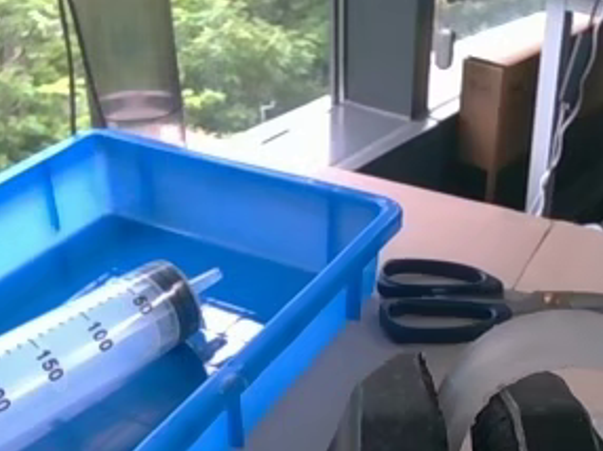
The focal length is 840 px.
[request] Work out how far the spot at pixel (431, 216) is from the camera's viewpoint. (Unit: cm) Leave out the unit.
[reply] 58.5
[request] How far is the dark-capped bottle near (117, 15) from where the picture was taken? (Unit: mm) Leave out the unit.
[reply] 595
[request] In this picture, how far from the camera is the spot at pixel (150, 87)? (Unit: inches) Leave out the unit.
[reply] 24.1
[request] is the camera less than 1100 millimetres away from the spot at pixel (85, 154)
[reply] yes
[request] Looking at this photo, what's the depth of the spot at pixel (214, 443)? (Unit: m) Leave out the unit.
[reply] 0.370
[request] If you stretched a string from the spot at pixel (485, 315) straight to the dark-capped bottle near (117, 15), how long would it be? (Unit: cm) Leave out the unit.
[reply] 32.1
